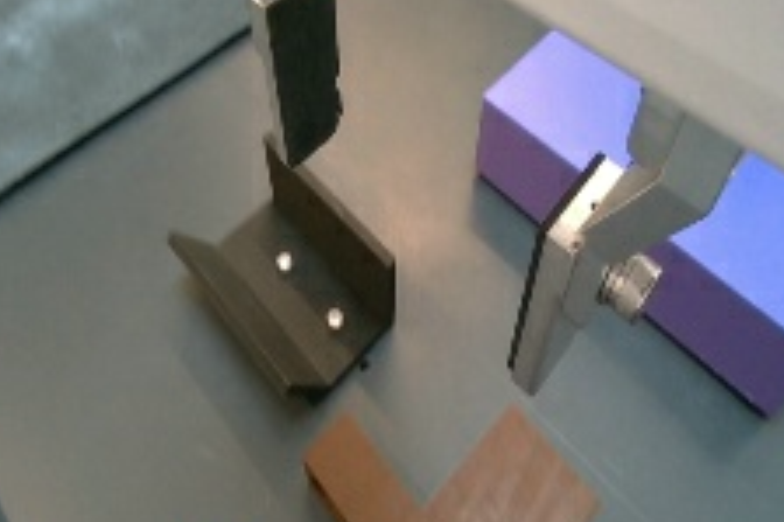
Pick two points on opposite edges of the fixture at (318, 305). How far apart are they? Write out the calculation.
Physical span ≈ 11.9 cm
Edge pixels: (243, 224), (365, 356)
Span in pixels = √((365 − 243)² + (356 − 224)²) = 180 px
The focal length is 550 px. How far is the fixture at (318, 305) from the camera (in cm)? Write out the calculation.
Distance from the camera = focal length × physical span ÷ span in pixels = 550 × 11.9 ÷ 180 = 36.4 cm
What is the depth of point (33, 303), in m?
0.37
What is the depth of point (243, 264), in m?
0.37
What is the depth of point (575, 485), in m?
0.28
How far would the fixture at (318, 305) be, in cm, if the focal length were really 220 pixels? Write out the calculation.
Distance from the camera = focal length × physical span ÷ span in pixels = 220 × 11.9 ÷ 180 = 14.5 cm
